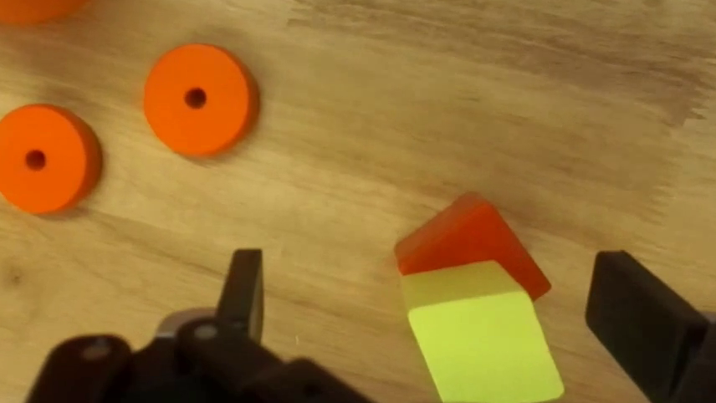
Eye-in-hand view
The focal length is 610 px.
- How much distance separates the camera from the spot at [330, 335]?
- 0.21 meters
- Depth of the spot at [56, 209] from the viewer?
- 0.20 meters
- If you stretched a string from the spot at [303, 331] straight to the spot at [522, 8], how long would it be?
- 0.13 meters
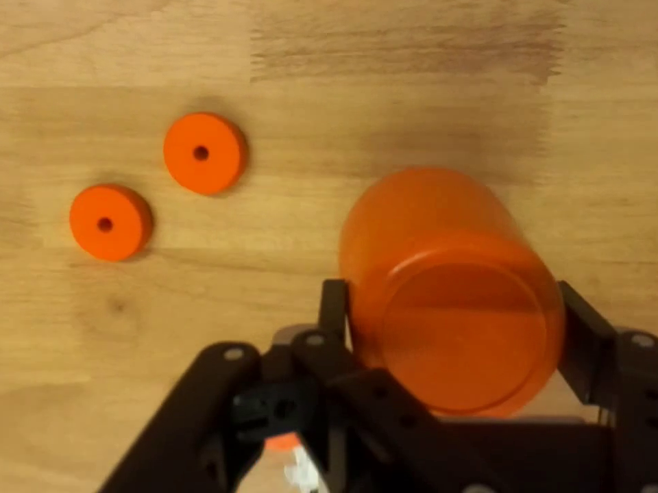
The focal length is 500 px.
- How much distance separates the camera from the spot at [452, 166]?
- 0.23 meters
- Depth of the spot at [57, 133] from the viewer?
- 0.24 meters
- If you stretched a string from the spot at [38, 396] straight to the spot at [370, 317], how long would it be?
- 0.24 meters
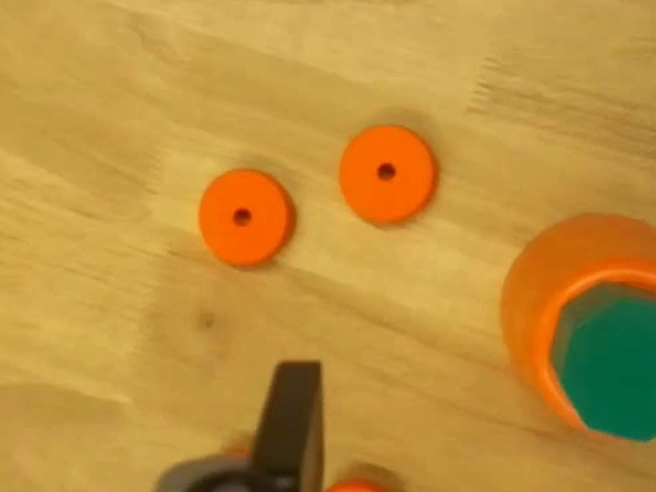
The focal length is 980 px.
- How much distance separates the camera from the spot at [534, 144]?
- 0.37 meters
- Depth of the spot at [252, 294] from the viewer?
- 0.39 meters
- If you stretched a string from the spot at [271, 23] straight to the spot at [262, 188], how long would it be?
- 0.06 meters
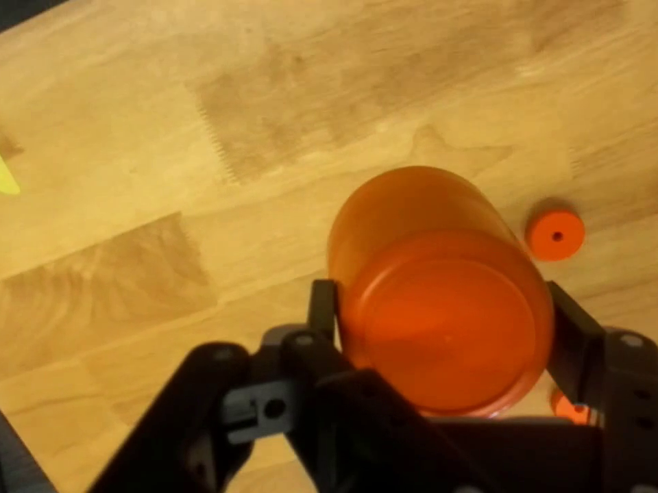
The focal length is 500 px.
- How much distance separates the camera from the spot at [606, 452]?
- 0.08 meters
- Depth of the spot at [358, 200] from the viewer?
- 0.19 meters
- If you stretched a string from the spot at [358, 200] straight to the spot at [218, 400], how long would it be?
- 0.11 meters
